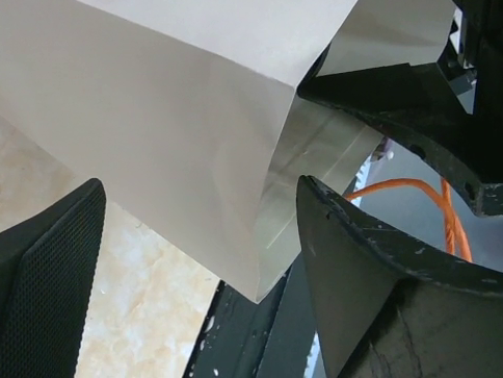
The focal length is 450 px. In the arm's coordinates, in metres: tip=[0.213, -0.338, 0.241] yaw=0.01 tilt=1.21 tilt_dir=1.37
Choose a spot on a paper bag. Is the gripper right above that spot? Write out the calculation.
Paper bag: at (130, 6)
Going straight down, the gripper lands at: (53, 229)
Offset right in the picture ≈ -0.029 m (measured parallel to the ground, though from here the point appears right of the landing spot)
Offset up in the picture ≈ 0.056 m
Picture right, in the arm's axes = (cos(yaw), sin(yaw)) = (cos(0.01), sin(0.01)) = (1.000, 0.010)
Picture up, in the arm's axes = (-sin(yaw), cos(yaw)) = (-0.010, 1.000)
Move = offset right · picture right + offset up · picture up = -0.029 · (1.000, 0.010) + 0.056 · (-0.010, 1.000) = (-0.030, 0.056) m
Target = tip + move = (0.213, -0.338) + (-0.030, 0.056) = (0.183, -0.282) m
Length of the move = √((-0.030)² + 0.056²) = 0.064 m
Lined up (within 0.02 m)? 0.064 ≥ 0.02, so no
